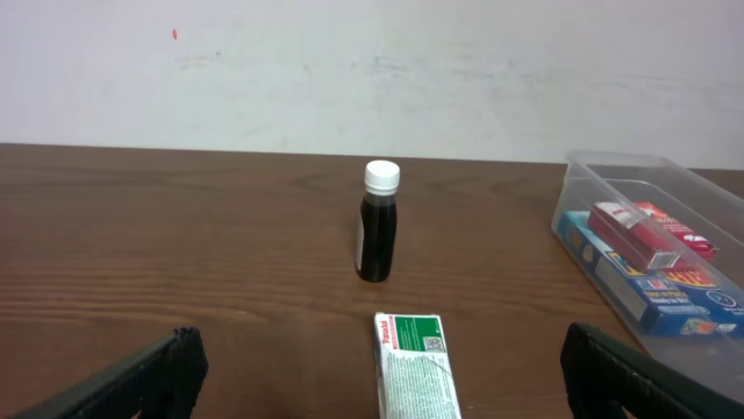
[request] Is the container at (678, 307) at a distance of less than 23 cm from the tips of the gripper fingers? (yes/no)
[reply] No
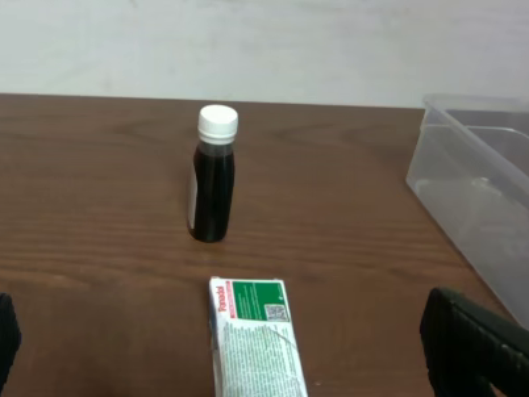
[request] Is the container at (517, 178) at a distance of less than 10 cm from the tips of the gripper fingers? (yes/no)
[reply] No
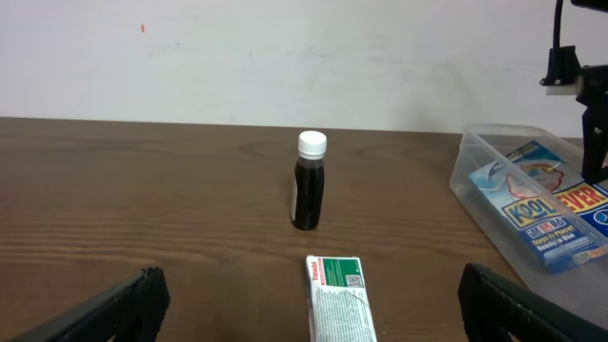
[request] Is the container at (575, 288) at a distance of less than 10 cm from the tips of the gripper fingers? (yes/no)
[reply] No
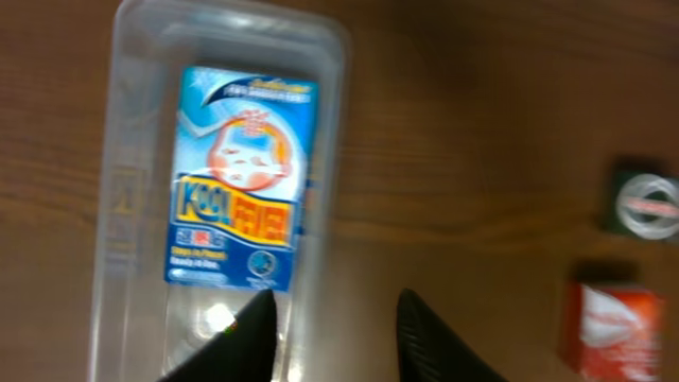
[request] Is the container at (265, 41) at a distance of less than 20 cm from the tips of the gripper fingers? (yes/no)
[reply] No
